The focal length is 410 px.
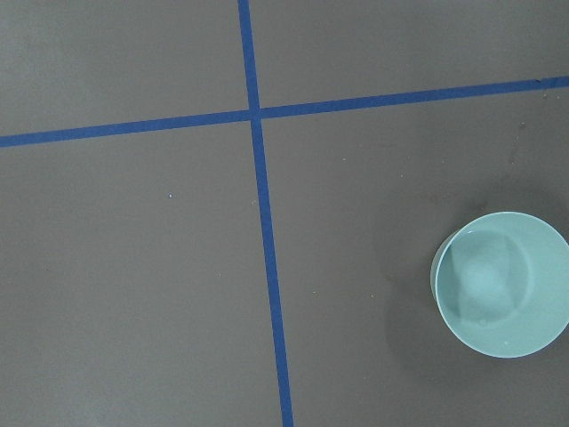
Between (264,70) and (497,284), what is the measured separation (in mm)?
296

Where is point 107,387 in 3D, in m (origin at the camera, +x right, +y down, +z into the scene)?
(-0.167, 0.162, 0.388)

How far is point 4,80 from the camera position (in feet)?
1.27

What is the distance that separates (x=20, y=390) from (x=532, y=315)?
0.48 meters

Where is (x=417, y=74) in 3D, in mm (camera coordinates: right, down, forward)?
(125, -133, 388)

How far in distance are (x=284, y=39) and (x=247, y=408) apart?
0.35 meters

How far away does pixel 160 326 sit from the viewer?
38.8 cm

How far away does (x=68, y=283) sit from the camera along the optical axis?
388 mm

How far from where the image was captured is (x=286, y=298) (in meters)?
0.39

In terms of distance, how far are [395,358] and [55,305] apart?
323mm

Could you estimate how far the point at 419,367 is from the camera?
1.274 ft

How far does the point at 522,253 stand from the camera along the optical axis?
38.5 centimetres

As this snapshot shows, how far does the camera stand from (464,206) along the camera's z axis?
38.8cm

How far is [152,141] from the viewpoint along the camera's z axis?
1.272 feet

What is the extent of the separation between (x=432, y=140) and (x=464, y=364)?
0.21m

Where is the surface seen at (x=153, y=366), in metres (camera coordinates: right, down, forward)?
(-0.123, 0.142, 0.388)

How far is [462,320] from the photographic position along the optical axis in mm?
384

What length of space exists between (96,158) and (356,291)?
0.898ft
